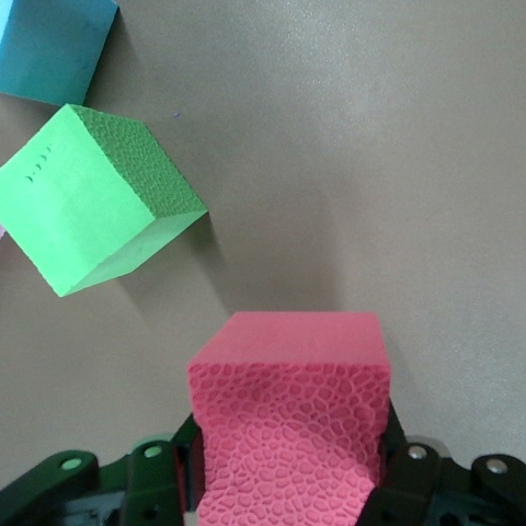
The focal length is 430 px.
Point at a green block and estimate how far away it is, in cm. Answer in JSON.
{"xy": [92, 196], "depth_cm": 18.3}
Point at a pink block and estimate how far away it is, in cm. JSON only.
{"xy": [289, 388], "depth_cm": 12.7}
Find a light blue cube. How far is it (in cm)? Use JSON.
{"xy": [36, 49], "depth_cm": 18.9}
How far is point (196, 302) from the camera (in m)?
0.25
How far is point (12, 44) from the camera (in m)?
0.18
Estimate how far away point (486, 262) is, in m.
0.23
